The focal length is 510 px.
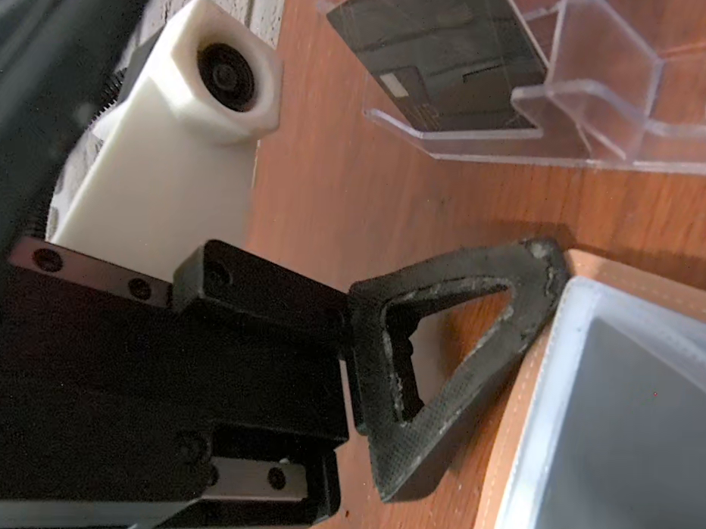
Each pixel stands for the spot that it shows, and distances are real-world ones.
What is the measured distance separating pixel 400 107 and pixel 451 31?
58 millimetres

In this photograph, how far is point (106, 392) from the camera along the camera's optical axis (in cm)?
11.1

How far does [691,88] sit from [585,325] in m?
0.05

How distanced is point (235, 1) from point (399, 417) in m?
0.55

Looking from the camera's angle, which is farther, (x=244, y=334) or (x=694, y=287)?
(x=244, y=334)

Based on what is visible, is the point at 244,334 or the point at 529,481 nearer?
the point at 529,481

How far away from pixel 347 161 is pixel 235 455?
7.27 inches

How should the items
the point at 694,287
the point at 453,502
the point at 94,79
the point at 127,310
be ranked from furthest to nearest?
1. the point at 453,502
2. the point at 127,310
3. the point at 694,287
4. the point at 94,79

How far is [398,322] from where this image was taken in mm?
160

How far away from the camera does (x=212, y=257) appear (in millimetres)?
145

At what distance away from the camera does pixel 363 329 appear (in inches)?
6.45

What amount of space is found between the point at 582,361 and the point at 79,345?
0.349ft

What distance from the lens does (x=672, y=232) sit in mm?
97

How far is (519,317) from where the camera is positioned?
0.12m

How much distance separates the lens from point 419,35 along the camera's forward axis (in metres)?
0.14

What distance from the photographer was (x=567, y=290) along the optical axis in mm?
111

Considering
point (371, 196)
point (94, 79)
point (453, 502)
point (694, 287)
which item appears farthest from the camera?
point (371, 196)

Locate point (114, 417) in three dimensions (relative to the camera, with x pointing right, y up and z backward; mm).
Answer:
(-45, -29, -110)

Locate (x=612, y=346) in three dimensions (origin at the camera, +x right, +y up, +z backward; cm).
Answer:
(5.1, -1.5, -9.1)

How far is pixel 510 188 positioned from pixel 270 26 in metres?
0.52

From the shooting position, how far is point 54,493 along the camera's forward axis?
0.10 metres

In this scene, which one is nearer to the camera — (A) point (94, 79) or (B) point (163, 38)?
(A) point (94, 79)

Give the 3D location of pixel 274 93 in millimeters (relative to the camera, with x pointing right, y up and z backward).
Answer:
(-23, 50, -177)
